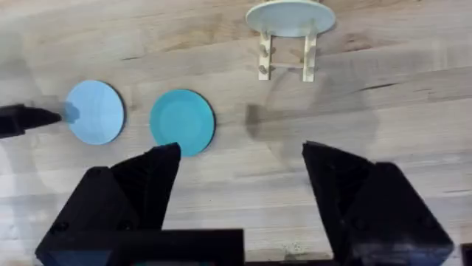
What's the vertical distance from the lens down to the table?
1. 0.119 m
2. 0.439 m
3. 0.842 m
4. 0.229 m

2

